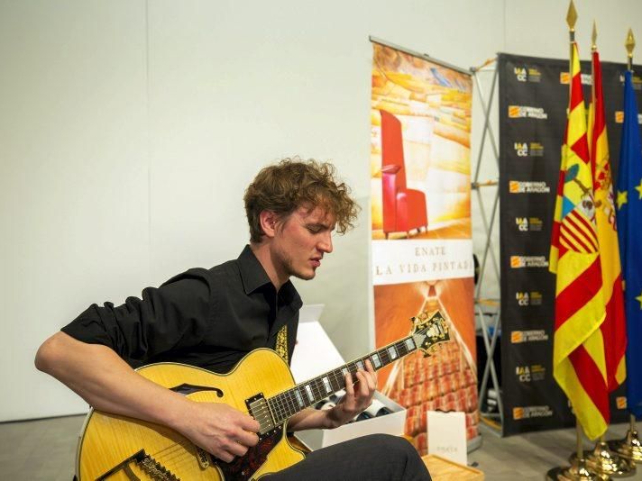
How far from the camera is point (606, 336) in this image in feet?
9.59

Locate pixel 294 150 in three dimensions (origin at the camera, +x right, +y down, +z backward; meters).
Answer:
(-0.18, -0.62, -3.63)

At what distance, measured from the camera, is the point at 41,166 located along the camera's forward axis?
127 inches

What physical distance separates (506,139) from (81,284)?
2797 millimetres

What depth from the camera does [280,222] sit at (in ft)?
5.57

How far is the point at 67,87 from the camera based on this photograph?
327cm

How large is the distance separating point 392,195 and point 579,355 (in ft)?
4.25

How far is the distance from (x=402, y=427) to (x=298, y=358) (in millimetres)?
641

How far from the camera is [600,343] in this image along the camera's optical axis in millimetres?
2772

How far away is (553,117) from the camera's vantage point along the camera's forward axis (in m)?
3.43

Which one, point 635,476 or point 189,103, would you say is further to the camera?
point 189,103

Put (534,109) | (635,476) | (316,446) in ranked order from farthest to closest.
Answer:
1. (534,109)
2. (635,476)
3. (316,446)

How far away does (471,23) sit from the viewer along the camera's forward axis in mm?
4247

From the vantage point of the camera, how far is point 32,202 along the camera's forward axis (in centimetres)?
323

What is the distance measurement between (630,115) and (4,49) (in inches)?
149

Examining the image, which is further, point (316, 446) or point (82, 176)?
point (82, 176)

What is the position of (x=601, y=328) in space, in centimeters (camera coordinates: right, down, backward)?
(152, 48, -290)

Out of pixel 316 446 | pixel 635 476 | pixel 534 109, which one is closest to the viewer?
pixel 316 446

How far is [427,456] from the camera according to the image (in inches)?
103

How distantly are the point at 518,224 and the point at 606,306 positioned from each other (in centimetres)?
71

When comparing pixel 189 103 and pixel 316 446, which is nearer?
pixel 316 446

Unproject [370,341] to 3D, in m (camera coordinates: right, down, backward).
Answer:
(0.33, 0.68, -3.57)

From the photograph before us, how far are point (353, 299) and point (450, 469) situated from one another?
4.50ft
